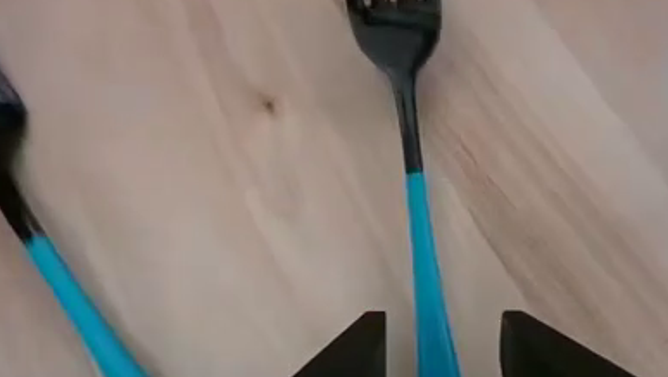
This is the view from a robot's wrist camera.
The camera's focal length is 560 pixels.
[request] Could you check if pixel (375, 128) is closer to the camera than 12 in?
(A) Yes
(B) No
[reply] A
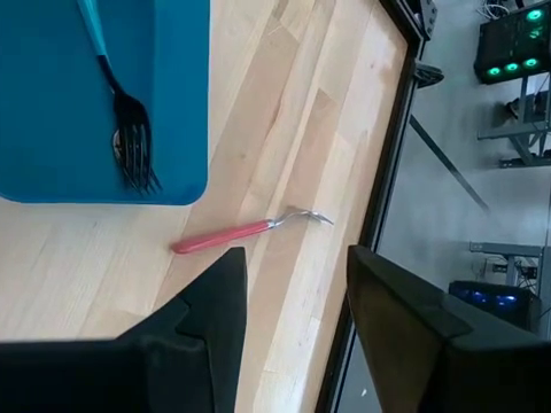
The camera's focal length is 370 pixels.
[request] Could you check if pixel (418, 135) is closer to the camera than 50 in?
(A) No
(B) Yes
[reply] A
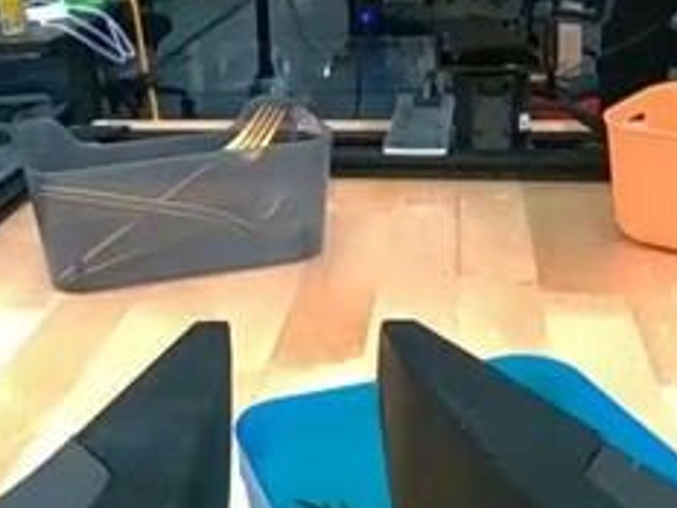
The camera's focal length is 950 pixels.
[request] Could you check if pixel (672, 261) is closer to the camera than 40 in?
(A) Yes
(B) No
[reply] A
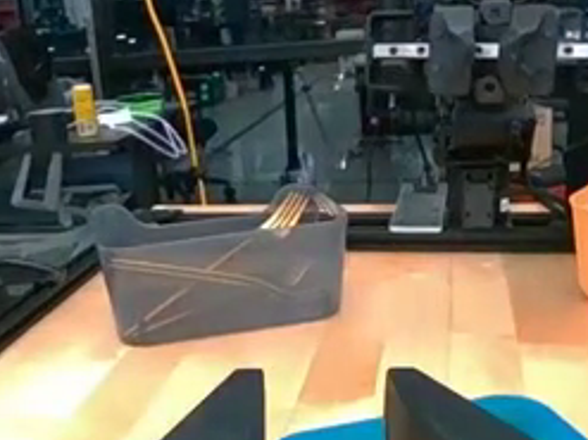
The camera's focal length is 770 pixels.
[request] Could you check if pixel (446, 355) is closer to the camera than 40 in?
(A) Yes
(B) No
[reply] A
